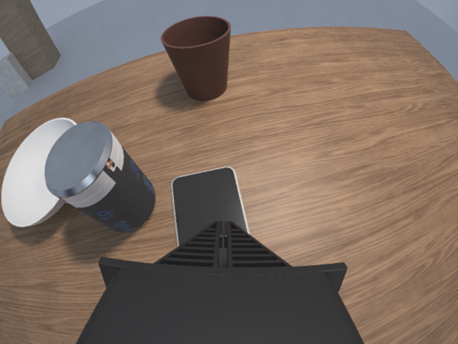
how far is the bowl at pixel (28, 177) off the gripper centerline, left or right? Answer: Something like 31 centimetres to the left.
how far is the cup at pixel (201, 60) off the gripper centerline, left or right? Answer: Something like 3 centimetres to the left.
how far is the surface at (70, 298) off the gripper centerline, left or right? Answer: Something like 18 centimetres to the left.
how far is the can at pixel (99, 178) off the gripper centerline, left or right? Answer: Something like 9 centimetres to the left.
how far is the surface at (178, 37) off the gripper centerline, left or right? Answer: Something like 6 centimetres to the left.
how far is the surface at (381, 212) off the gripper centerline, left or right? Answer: Something like 18 centimetres to the right.
